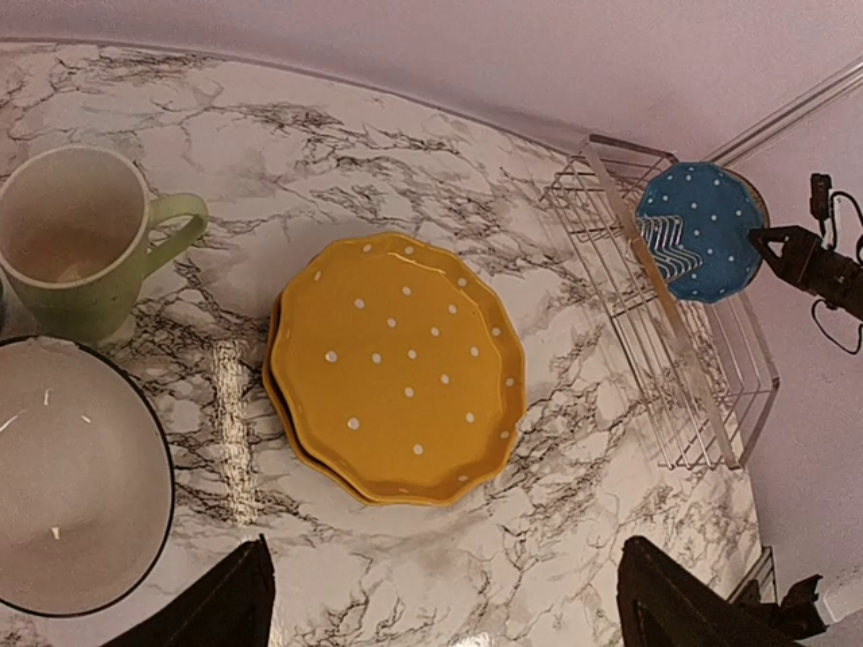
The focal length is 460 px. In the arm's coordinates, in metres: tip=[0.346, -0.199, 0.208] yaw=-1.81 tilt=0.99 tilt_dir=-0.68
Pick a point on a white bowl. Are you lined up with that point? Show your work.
White bowl: pixel (85, 458)
Going straight down, the gripper lands at: (265, 535)
Error right in the image ≈ -0.115 m
Error up in the image ≈ 0.030 m
Image right, in the arm's axes = (cos(yaw), sin(yaw)) = (cos(-1.81), sin(-1.81)) = (-0.237, -0.972)
Image up, in the arm's axes = (-sin(yaw), cos(yaw)) = (0.972, -0.237)
Move = error right * image right + error up * image up = -0.115 * (-0.237, -0.972) + 0.030 * (0.972, -0.237) = (0.056, 0.105) m
Goal = tip + move = (0.346, -0.199) + (0.056, 0.105) = (0.402, -0.094) m
Distance to move = sqrt(0.056^2 + 0.105^2) = 0.119 m
Lined up (within 0.02 m)? 0.119 >= 0.02, so no
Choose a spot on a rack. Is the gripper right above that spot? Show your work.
Rack: pixel (684, 343)
Going straight down, the gripper lands at: (265, 535)
Error right in the image ≈ 0.362 m
Error up in the image ≈ 0.173 m
Image right, in the arm's axes = (cos(yaw), sin(yaw)) = (cos(-1.81), sin(-1.81)) = (-0.237, -0.972)
Image up, in the arm's axes = (-sin(yaw), cos(yaw)) = (0.972, -0.237)
Move = error right * image right + error up * image up = 0.362 * (-0.237, -0.972) + 0.173 * (0.972, -0.237) = (0.082, -0.393) m
Goal = tip + move = (0.346, -0.199) + (0.082, -0.393) = (0.428, -0.592) m
Distance to move = sqrt(0.082^2 + (-0.393)^2) = 0.401 m
Lined up (within 0.02 m)? 0.401 >= 0.02, so no
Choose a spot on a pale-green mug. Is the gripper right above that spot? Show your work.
Pale-green mug: pixel (78, 216)
Going straight down, the gripper lands at: (265, 535)
Error right in the image ≈ -0.148 m
Error up in the image ≈ 0.153 m
Image right, in the arm's axes = (cos(yaw), sin(yaw)) = (cos(-1.81), sin(-1.81)) = (-0.237, -0.972)
Image up, in the arm's axes = (-sin(yaw), cos(yaw)) = (0.972, -0.237)
Move = error right * image right + error up * image up = -0.148 * (-0.237, -0.972) + 0.153 * (0.972, -0.237) = (0.184, 0.108) m
Goal = tip + move = (0.346, -0.199) + (0.184, 0.108) = (0.530, -0.091) m
Distance to move = sqrt(0.184^2 + 0.108^2) = 0.213 m
Lined up (within 0.02 m)? 0.213 >= 0.02, so no
